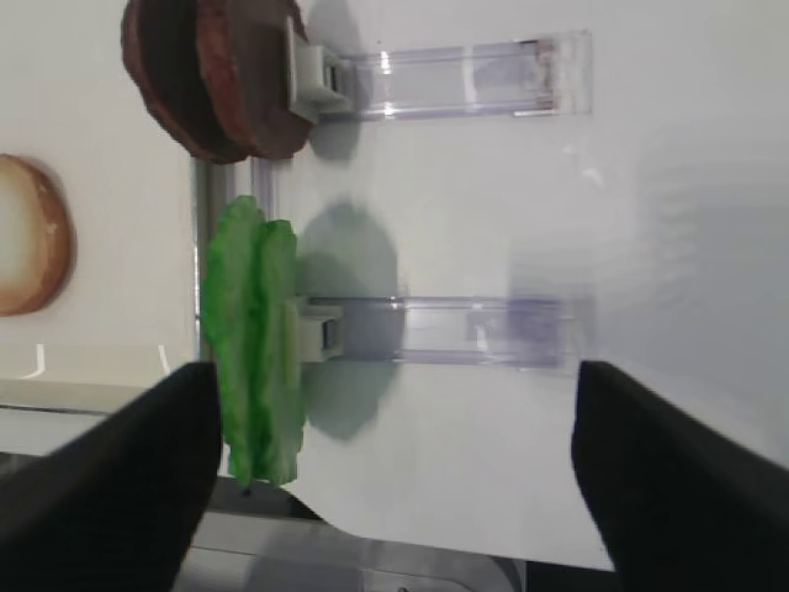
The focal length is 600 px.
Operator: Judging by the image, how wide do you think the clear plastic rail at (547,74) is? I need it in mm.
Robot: Approximately 33 millimeters.
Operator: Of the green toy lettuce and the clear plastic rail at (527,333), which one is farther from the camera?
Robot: The clear plastic rail.
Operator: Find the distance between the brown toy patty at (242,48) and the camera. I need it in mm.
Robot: Approximately 240 millimeters.
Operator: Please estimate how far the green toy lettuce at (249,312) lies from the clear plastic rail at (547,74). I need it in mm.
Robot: Approximately 183 millimeters.
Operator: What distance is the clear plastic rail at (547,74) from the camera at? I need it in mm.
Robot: Approximately 293 millimeters.
